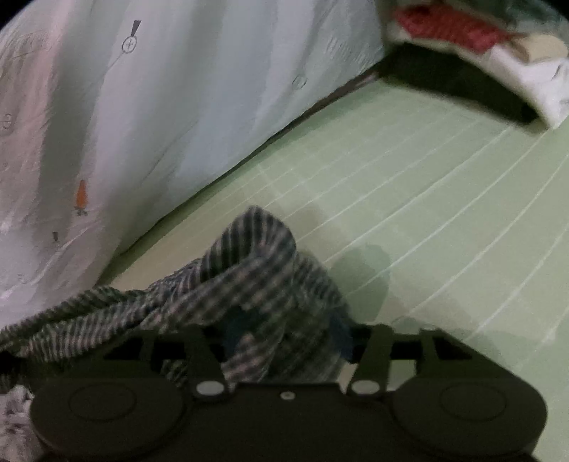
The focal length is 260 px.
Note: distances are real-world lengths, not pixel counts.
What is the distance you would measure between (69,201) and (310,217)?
47.8cm

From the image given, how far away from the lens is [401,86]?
1.428ft

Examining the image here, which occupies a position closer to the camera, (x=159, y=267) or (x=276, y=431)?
(x=276, y=431)

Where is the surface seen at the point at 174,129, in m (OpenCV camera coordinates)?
(-0.207, -0.206, 0.400)

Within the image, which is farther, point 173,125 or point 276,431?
point 173,125

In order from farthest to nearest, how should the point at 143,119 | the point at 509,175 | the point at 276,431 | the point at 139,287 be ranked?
the point at 139,287
the point at 143,119
the point at 509,175
the point at 276,431

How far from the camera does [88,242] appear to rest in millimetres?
450

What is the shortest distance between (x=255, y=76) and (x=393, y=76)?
30.1cm

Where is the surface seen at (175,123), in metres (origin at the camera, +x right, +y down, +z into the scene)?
(-0.202, -0.214, 0.392)

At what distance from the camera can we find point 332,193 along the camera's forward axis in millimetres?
328

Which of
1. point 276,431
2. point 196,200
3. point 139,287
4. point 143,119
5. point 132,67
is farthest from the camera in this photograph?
point 196,200

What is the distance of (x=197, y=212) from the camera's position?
0.47 meters

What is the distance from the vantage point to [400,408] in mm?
47

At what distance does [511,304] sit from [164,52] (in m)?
0.53

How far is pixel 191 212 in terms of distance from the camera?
1.595 feet

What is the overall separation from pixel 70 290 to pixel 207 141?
0.51m

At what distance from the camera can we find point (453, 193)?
24.0 centimetres

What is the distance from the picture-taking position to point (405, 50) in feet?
1.23

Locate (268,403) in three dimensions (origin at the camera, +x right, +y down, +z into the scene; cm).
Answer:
(-0.5, 3.5, 5.2)

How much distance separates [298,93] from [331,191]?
0.794 feet

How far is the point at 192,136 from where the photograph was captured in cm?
43.3

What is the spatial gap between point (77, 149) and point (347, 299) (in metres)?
0.50

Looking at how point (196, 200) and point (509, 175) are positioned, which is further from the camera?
point (196, 200)
